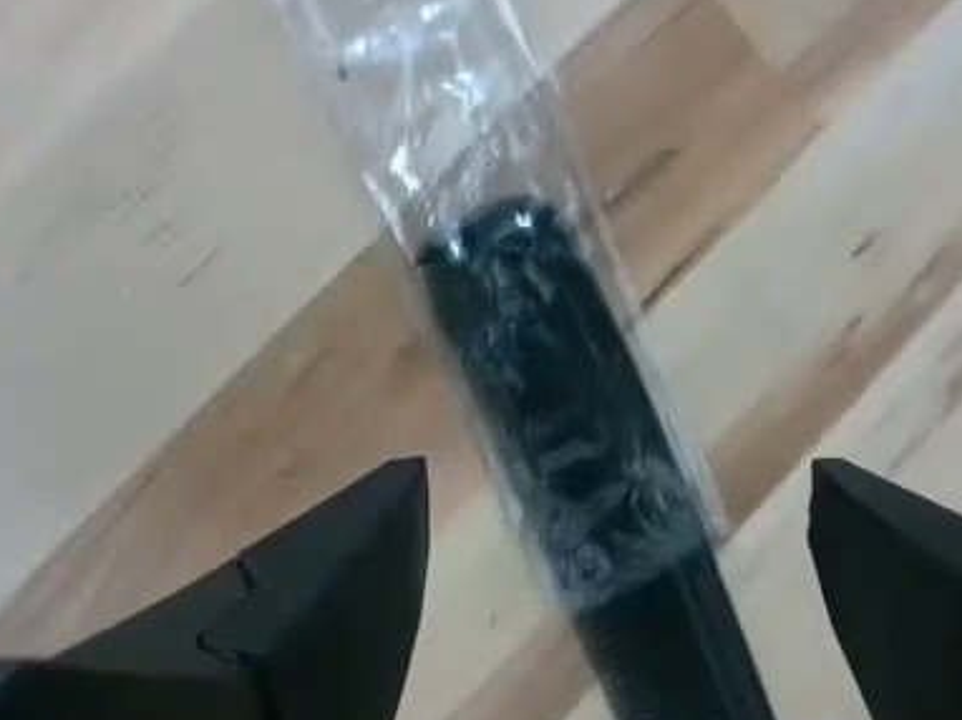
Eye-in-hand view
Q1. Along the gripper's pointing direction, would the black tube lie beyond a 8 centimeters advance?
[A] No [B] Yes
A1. [A]

